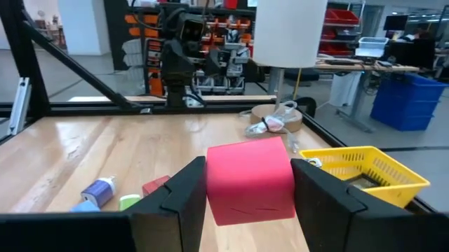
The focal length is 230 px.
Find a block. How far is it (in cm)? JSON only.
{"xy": [250, 180], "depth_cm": 10.0}
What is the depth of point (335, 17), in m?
3.521
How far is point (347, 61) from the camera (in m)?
2.486
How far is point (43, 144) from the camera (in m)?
0.480
